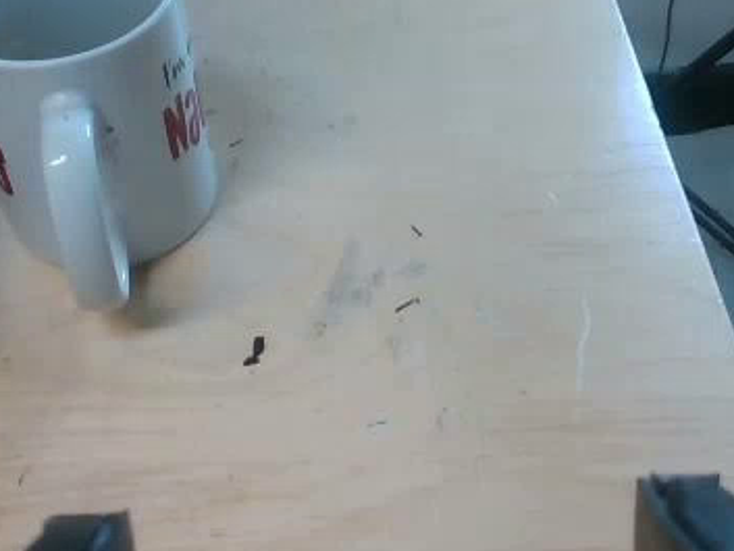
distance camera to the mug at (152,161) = 44 centimetres
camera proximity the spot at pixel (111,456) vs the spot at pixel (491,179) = the spot at pixel (111,456)
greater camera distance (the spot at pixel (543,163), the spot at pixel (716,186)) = the spot at pixel (716,186)
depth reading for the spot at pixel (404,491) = 39 centimetres
